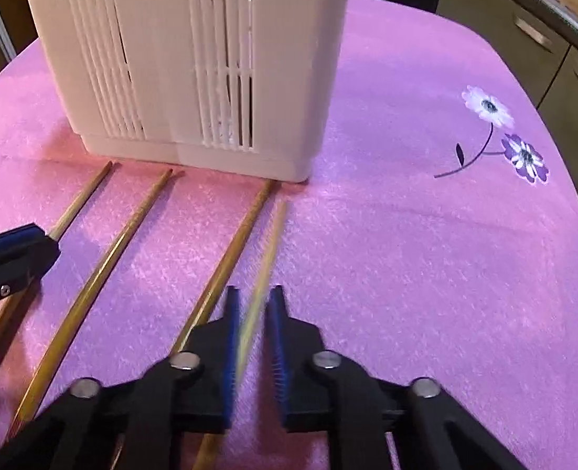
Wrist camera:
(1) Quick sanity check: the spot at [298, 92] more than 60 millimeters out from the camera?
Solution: Yes
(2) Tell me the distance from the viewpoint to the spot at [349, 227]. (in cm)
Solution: 15.3 centimeters
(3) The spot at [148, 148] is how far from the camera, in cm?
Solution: 14.8 centimeters
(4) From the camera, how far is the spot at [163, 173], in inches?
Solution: 6.2 inches
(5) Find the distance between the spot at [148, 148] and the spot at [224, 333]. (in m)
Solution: 0.105 meters
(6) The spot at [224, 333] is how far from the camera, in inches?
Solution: 3.7 inches
